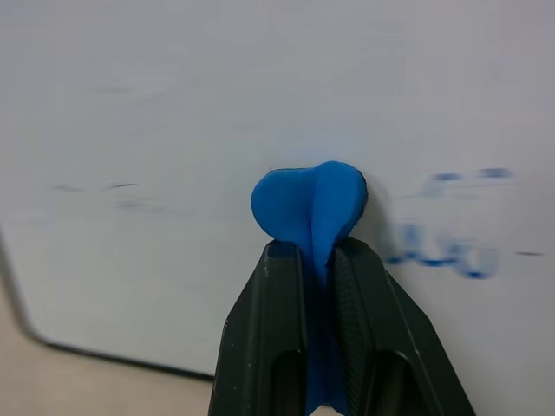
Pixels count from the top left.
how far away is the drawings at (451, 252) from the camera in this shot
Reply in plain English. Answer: About 10.2 centimeters.
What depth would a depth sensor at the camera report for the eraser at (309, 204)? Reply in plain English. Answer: Maybe 9.2 centimeters.
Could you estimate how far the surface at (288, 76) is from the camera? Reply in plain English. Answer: 9.6 centimeters from the camera.
